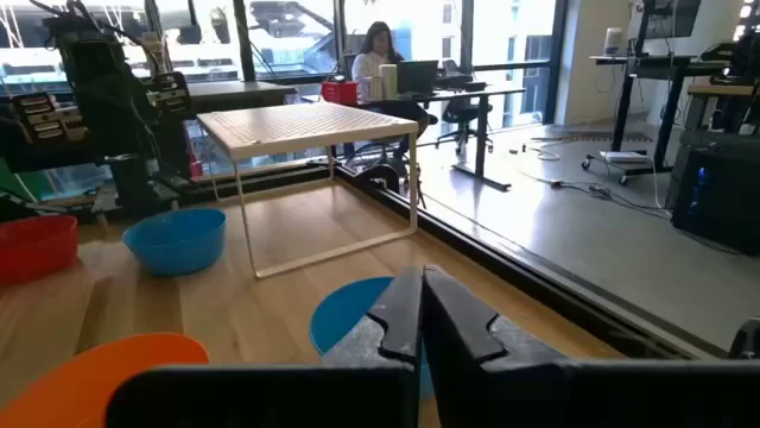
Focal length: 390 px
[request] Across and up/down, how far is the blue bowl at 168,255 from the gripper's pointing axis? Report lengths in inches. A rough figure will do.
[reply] 10 in left / 5 in down
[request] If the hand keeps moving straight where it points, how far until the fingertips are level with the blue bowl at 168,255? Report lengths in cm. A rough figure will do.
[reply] 30 cm
